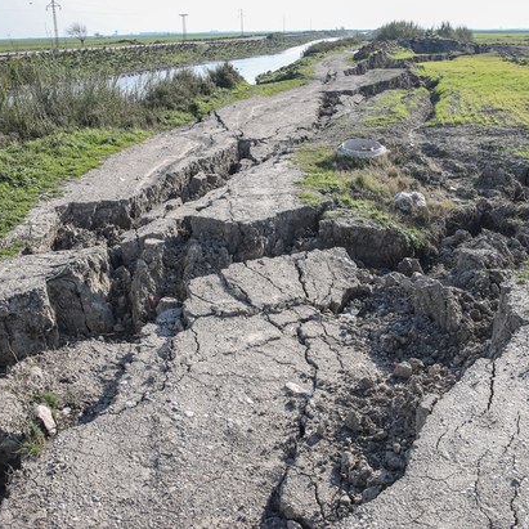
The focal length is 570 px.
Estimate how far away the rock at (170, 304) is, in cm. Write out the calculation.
Endpoints: (155, 308), (182, 303)
Real size ≈ 29.7 cm
Size in pixels = √((182 - 155)² + (308 - 303)²) = 27 px
Depth = focal length · real size / size in pixels = 570 · 29.7 / 27 = 627.0 cm
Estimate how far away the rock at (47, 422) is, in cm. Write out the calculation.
Endpoints: (39, 404), (51, 436)
Real size ≈ 27.3 cm
Size in pixels = √((51 - 39)² + (436 - 404)²) = 34 px
Depth = focal length · real size / size in pixels = 570 · 27.3 / 34 = 457.7 cm
